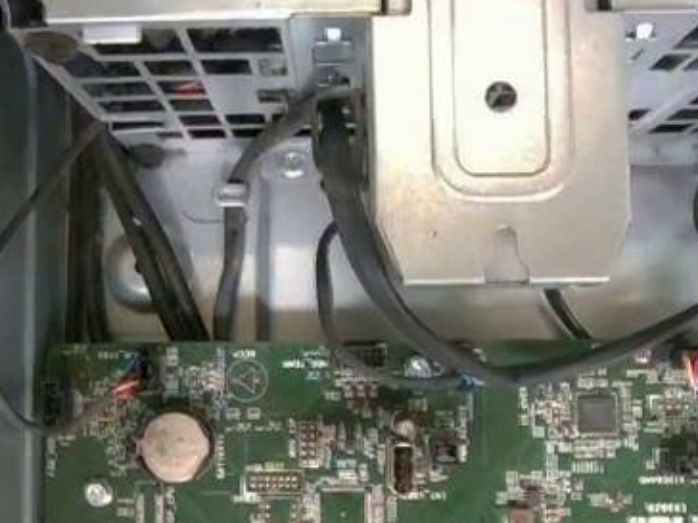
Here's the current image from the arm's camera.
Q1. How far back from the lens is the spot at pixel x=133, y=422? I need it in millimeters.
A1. 220

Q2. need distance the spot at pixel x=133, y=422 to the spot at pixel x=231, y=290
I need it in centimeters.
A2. 5.0

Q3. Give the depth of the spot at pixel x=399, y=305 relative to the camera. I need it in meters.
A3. 0.164

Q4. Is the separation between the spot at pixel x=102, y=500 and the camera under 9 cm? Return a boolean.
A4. false

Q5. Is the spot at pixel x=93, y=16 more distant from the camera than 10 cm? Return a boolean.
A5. true

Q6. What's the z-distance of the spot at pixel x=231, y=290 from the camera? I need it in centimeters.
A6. 23.8

